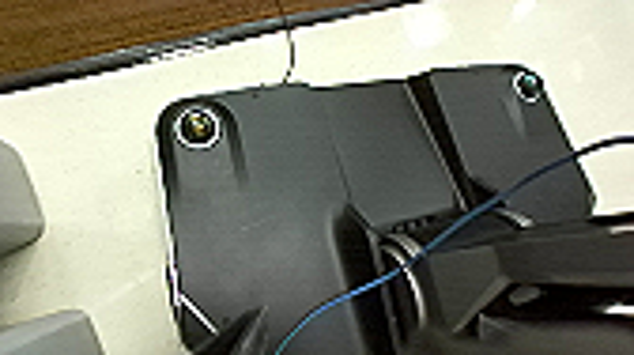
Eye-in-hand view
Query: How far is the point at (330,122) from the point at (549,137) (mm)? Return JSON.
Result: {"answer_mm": 387}
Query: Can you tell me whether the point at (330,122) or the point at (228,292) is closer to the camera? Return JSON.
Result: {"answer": "point at (228,292)"}
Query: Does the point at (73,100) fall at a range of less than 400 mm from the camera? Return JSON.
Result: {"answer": false}
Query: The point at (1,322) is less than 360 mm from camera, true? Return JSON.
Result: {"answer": false}
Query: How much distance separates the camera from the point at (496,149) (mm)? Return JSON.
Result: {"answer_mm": 544}
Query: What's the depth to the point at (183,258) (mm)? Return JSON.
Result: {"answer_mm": 390}
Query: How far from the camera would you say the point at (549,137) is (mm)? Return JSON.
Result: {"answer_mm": 584}
